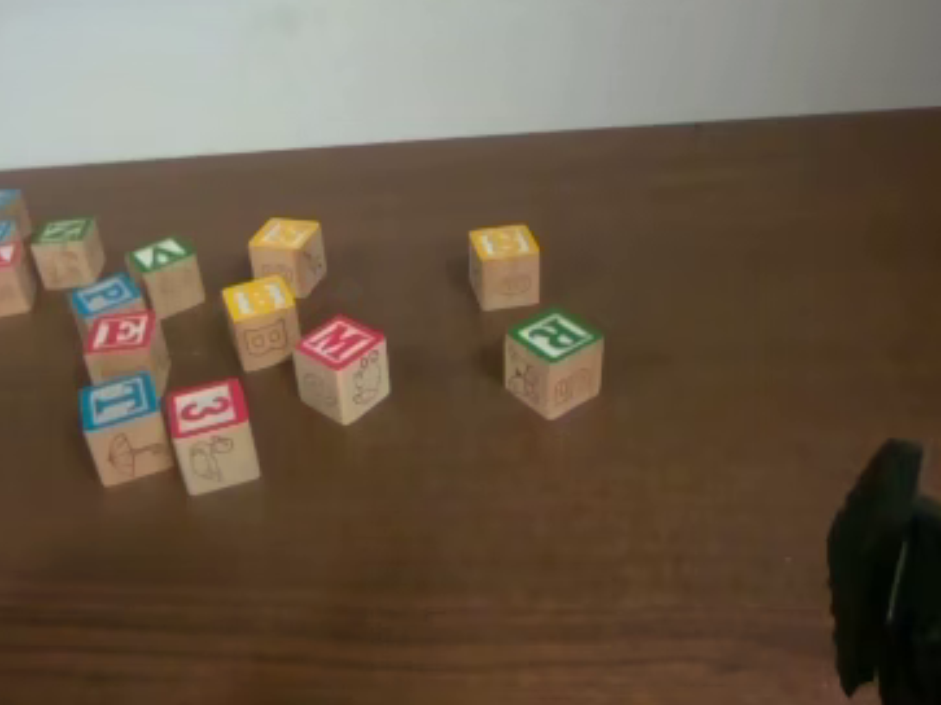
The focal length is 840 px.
1. Suppose the block @ (556, 346) stays put and the wooden cube @ (343, 374) gets nudged toward it. Seen from the camera, does the wooden cube @ (343, 374) slide left or right?
A) left
B) right
B
2. To carry something from the wooden cube @ (343, 374) over to the block @ (556, 346), which direction in the camera image does the arm travel, right or left?
A) left
B) right
B
